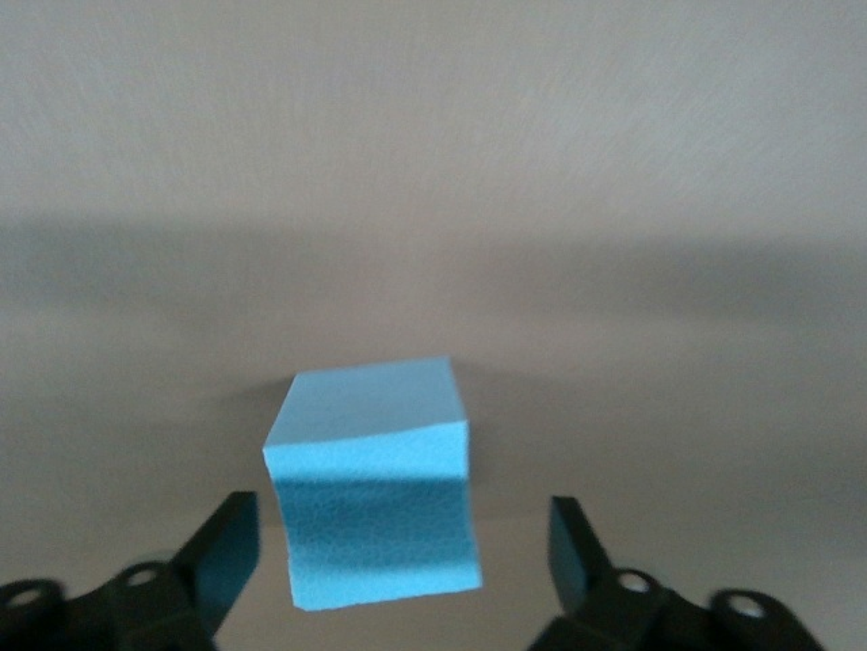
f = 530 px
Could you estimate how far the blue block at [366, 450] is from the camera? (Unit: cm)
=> 14.5 centimeters
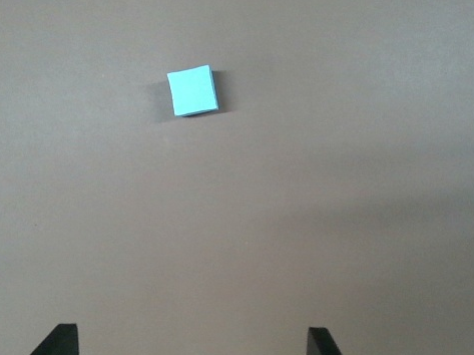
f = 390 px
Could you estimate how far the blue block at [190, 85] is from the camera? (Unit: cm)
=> 53.3 centimeters
